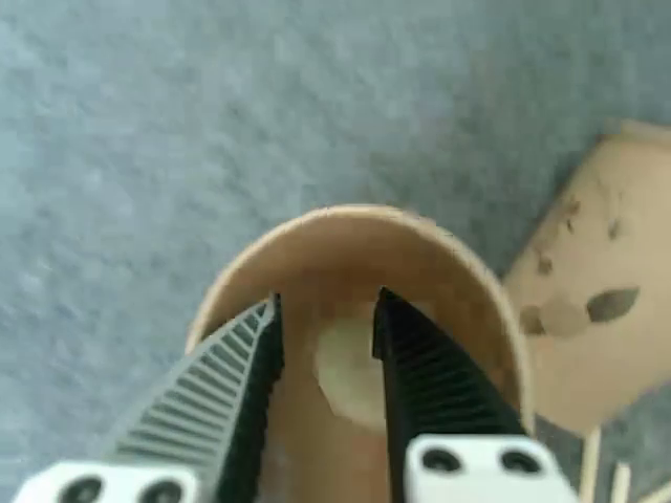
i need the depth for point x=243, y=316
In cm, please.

12.1

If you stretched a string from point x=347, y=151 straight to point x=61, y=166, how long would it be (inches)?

4.0

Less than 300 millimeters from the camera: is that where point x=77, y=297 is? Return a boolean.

True

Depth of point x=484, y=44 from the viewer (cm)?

17.7

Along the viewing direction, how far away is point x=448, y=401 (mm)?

93

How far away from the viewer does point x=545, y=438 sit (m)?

0.198

